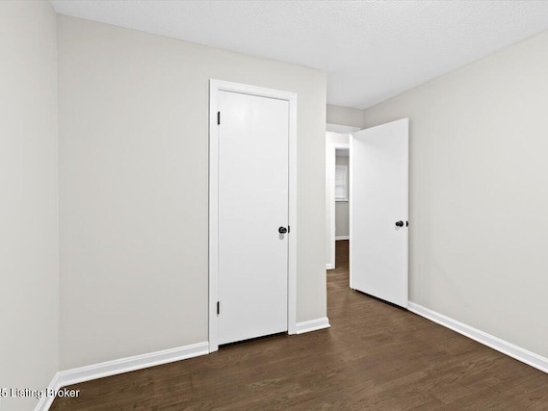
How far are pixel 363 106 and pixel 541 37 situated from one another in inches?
79.1

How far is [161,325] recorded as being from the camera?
2.27 metres

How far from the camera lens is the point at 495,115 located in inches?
97.4

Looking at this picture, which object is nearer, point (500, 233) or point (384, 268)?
point (500, 233)

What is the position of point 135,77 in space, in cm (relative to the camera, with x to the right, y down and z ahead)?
(-103, -96, 219)

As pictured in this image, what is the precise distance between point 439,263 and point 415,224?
1.62ft

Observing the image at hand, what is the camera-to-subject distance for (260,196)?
2.61m

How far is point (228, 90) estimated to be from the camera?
248 centimetres

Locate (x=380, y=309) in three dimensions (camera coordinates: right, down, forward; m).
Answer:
(1.23, 1.19, 3.32)

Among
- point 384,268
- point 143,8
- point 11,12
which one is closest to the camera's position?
point 11,12

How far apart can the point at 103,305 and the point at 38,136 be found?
1.21m

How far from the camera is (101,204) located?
2.12 meters

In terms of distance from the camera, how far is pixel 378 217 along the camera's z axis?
360 centimetres

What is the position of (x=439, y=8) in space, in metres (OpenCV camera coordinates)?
(1.10, -1.31, 1.91)

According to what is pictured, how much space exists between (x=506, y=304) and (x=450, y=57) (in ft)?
7.19

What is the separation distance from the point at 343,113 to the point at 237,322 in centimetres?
302

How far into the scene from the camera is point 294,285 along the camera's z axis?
2.73 meters

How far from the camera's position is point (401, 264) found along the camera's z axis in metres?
3.32

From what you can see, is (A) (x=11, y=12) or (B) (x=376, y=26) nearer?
(A) (x=11, y=12)

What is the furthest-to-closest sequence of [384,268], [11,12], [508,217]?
[384,268] → [508,217] → [11,12]

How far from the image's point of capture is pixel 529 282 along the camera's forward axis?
88.4 inches

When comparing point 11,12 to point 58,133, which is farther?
point 58,133

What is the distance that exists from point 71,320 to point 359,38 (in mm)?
2985
